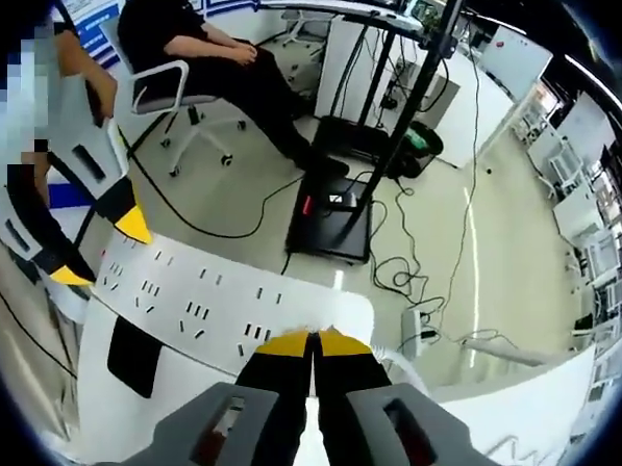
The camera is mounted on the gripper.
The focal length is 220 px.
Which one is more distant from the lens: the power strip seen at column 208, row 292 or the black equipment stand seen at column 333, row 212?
the black equipment stand
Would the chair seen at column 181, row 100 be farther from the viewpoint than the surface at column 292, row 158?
no
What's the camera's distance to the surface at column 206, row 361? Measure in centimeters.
10.7 centimeters
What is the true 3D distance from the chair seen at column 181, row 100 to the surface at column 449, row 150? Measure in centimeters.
168.4 centimeters
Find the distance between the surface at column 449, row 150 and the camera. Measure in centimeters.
130.2 centimeters
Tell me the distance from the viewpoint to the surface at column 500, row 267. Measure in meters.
1.066 meters
